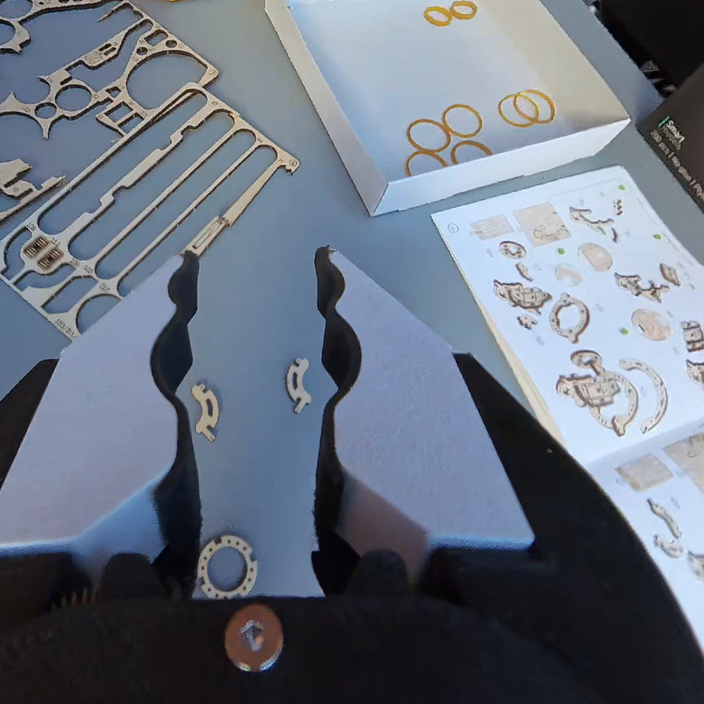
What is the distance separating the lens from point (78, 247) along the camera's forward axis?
0.240 metres

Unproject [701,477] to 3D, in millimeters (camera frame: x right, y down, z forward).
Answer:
(163, 57, 282)

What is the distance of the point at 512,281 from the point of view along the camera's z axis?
29.9 centimetres

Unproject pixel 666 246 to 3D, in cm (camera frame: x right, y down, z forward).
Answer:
(18.5, -6.8, 33.3)

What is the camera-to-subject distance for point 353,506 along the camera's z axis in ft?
0.243

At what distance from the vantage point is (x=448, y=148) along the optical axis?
12.68 inches

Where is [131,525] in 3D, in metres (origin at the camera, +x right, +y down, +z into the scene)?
(-0.031, 0.023, 0.065)

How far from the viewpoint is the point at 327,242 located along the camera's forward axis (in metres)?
0.281

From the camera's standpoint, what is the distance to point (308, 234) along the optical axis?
0.279 meters

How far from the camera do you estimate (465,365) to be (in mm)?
98

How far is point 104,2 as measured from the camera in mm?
290

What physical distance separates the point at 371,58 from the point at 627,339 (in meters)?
0.240

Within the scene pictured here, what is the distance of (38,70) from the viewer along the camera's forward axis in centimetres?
26.4

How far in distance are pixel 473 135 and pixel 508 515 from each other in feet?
1.019
